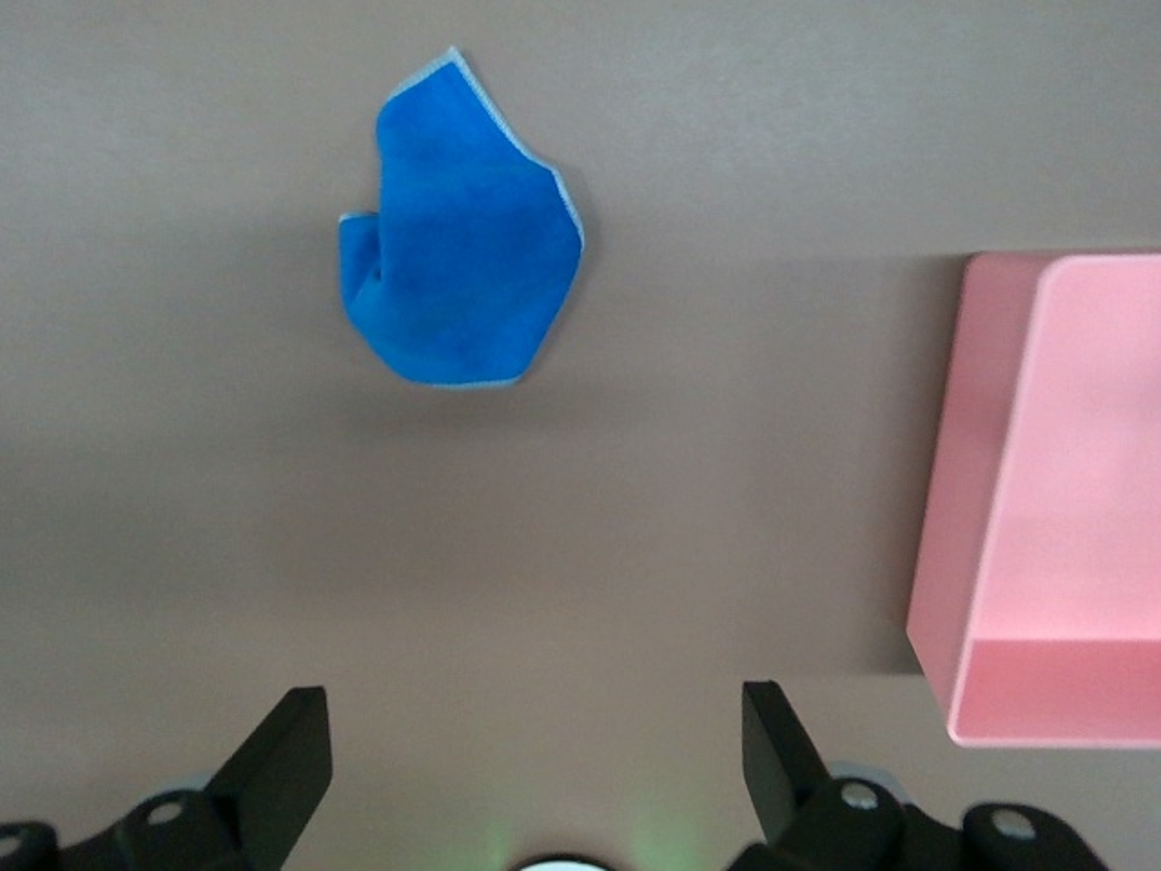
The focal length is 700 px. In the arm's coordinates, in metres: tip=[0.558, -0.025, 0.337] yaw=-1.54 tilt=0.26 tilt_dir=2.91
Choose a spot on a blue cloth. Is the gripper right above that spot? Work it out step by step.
Blue cloth: at (458, 276)
Going straight down, the gripper lands at: (597, 349)
Gap right in the image ~ -0.085 m
Gap up in the image ~ 0.054 m
Image right, in the arm's axes = (cos(yaw), sin(yaw)) = (cos(-1.54), sin(-1.54)) = (0.031, -1.000)
Image up, in the arm's axes = (-sin(yaw), cos(yaw)) = (1.000, 0.031)
Move = gap right * image right + gap up * image up = -0.085 * (0.031, -1.000) + 0.054 * (1.000, 0.031) = (0.051, 0.087) m
Goal = tip + move = (0.558, -0.025) + (0.051, 0.087) = (0.609, 0.062) m
Length of the move = sqrt(0.051**2 + 0.087**2) = 0.101 m
Lined up (within 0.02 m)? 0.101 >= 0.02, so no
